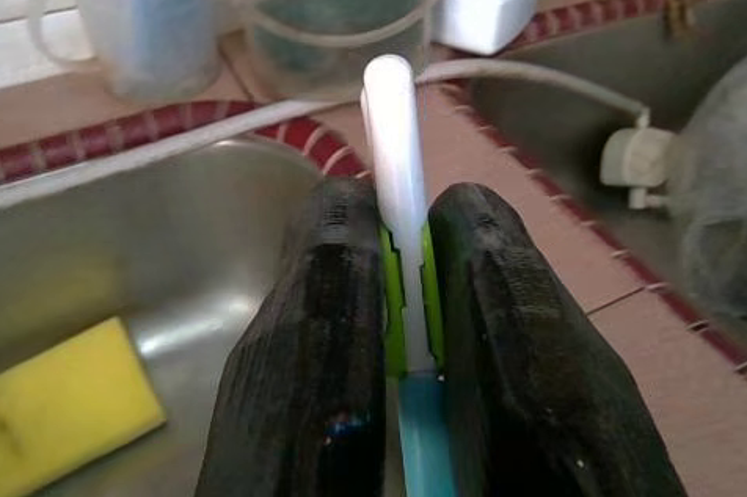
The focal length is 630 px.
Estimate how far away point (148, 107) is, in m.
0.339
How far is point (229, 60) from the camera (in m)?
0.358
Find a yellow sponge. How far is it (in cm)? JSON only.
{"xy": [57, 408], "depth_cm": 34.4}
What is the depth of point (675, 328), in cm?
22.9
